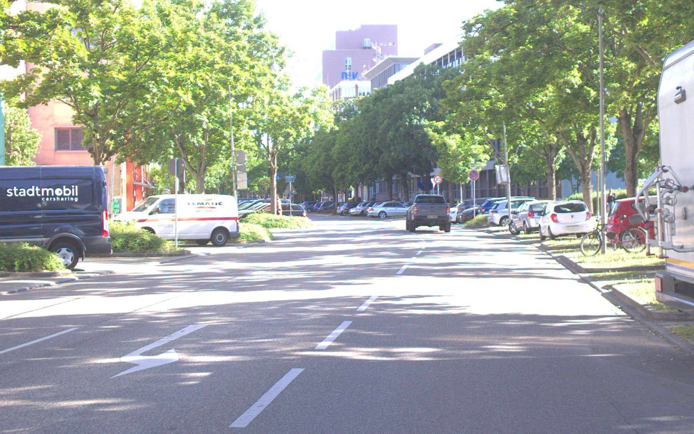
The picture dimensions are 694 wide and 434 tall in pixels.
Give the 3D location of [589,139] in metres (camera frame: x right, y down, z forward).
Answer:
(9.95, -3.17, 51.19)

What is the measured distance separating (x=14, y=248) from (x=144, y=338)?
13731 millimetres

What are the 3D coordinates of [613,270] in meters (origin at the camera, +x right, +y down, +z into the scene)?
(5.48, 1.09, 25.64)

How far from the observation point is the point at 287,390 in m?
9.90

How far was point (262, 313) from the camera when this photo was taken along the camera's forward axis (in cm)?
1739

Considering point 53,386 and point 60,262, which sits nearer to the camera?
point 53,386

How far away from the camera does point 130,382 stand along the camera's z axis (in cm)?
1073

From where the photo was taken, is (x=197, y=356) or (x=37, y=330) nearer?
(x=197, y=356)

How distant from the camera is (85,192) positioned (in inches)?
1149

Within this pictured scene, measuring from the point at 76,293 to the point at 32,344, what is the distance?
25.8 ft

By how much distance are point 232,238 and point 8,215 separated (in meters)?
19.1

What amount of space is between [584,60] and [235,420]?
30180 mm

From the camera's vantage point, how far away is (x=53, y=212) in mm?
28917

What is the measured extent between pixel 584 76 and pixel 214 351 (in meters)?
25.5

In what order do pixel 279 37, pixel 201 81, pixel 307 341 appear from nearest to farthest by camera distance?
pixel 307 341 < pixel 201 81 < pixel 279 37

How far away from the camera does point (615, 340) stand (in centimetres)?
1389

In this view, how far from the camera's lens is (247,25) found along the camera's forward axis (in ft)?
170

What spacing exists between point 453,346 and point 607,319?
3.86 metres

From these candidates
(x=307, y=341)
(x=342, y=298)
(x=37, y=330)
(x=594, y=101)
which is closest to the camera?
(x=307, y=341)

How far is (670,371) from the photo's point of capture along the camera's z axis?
1126 cm

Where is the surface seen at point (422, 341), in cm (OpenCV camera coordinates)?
(83, 136, 1373)

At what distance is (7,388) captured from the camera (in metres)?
10.7

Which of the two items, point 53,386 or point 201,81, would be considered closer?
point 53,386
